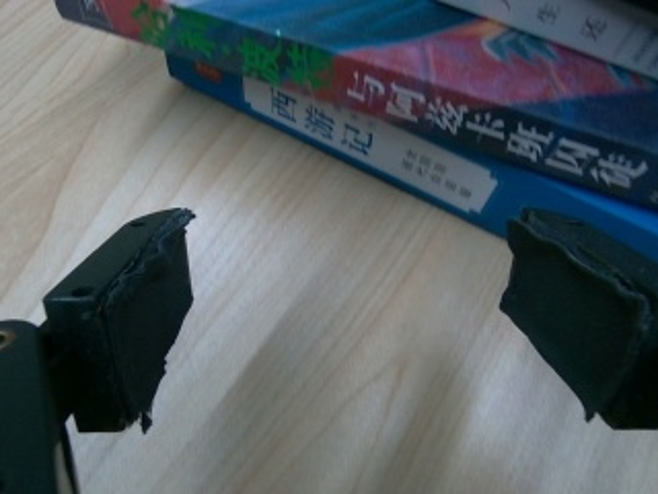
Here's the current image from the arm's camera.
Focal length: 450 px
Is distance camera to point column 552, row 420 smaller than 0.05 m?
No

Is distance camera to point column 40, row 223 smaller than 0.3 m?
Yes

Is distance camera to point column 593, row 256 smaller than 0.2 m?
Yes

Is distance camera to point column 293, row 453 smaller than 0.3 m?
Yes

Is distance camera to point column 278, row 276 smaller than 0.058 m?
No

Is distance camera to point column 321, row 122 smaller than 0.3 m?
Yes

